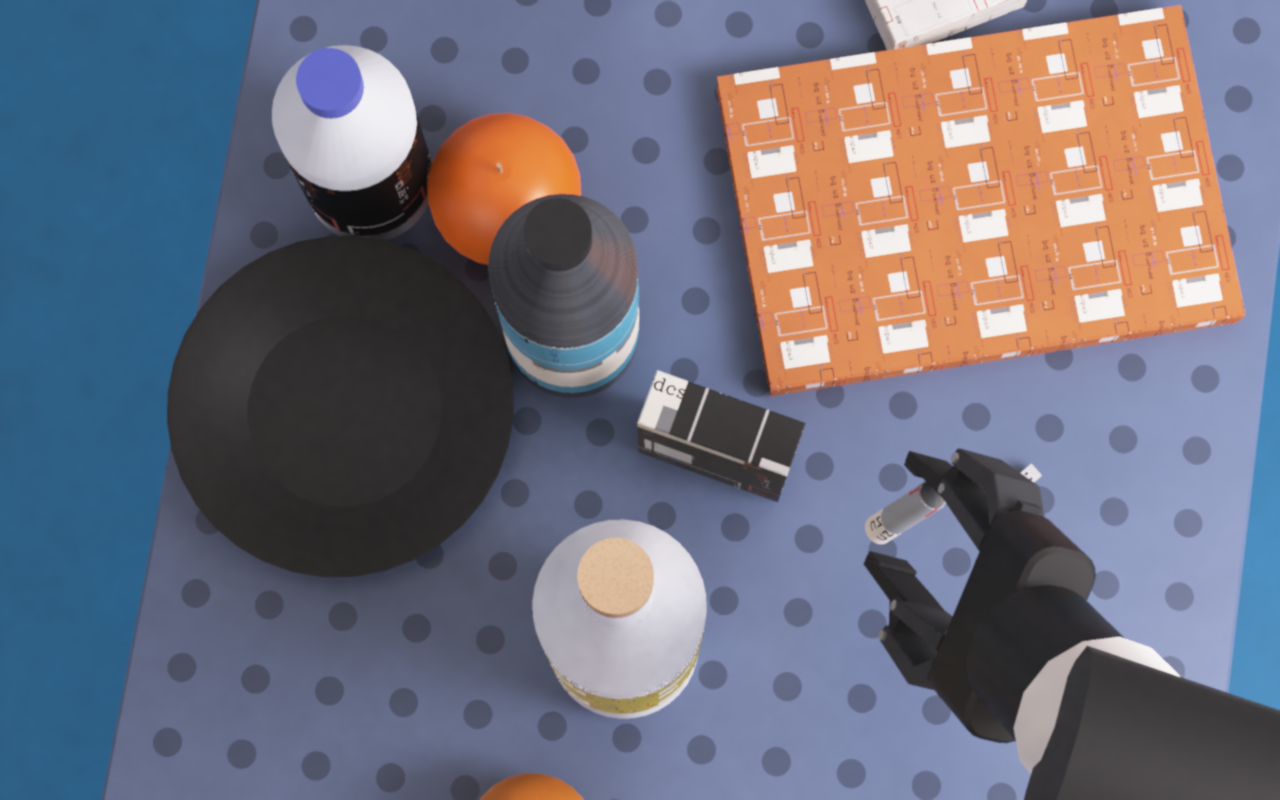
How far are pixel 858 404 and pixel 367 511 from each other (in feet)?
0.849

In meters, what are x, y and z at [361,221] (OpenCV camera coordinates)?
(-0.141, -0.090, 1.276)

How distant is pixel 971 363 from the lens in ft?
4.273

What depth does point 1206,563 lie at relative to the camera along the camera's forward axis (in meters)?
1.286

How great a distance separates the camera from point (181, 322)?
2007mm

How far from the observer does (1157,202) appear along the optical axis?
4.273 ft

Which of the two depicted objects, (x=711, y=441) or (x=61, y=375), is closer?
(x=711, y=441)

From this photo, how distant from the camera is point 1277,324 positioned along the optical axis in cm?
200.3

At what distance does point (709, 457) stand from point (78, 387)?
0.904 meters

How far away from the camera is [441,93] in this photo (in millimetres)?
1334

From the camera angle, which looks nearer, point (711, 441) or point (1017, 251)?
point (711, 441)

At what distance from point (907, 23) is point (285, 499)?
0.406 metres

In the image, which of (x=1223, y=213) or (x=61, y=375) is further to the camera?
(x=61, y=375)

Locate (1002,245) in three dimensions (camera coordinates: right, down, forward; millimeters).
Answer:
(187, -80, 1299)

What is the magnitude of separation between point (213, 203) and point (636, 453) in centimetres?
82.4

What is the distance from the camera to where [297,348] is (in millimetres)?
1305

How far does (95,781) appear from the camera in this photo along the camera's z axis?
1.941 m

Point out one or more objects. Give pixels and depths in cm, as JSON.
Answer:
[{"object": "bottle", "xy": [620, 617], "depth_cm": 99.6}, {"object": "battery", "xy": [903, 513], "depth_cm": 115.1}]
